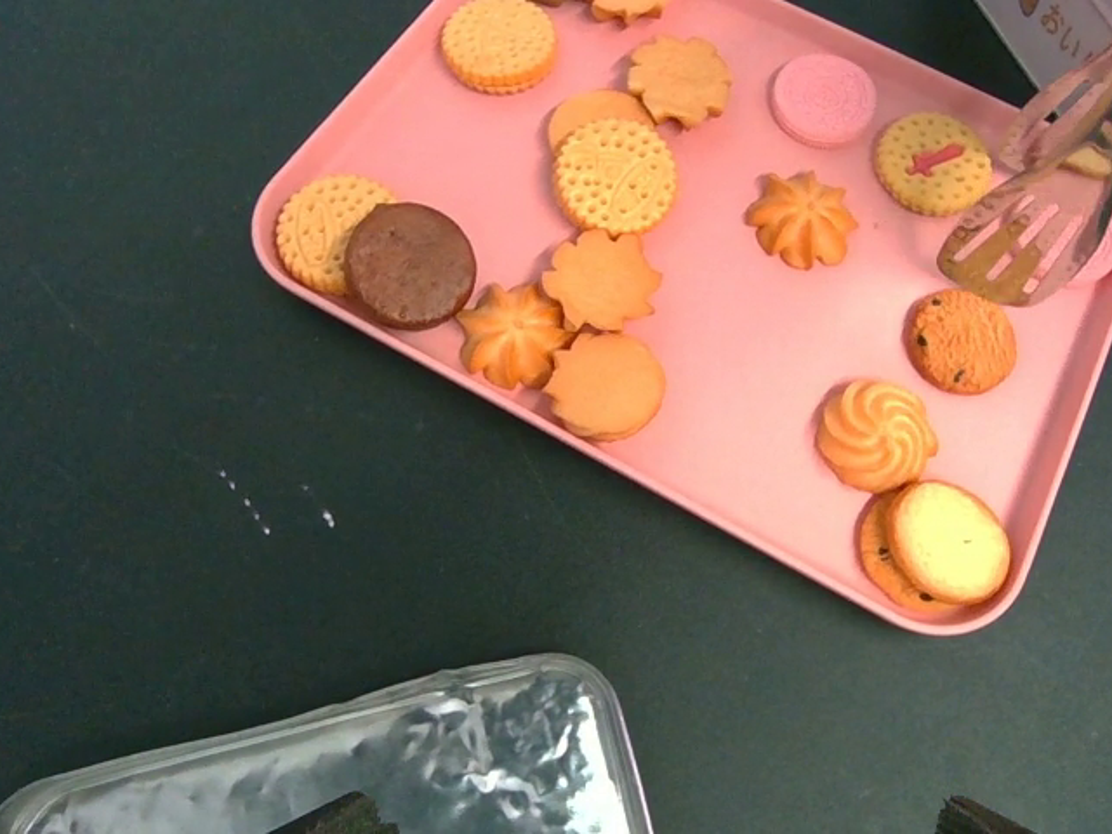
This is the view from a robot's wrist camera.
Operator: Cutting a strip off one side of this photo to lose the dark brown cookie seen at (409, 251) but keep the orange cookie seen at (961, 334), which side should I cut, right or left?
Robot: left
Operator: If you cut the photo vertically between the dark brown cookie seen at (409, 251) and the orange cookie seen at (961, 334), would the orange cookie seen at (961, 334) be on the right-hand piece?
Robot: yes
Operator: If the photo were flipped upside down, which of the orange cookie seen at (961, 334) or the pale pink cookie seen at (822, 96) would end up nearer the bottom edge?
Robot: the pale pink cookie
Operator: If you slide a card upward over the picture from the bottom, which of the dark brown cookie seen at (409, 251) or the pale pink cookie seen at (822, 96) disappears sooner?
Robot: the dark brown cookie
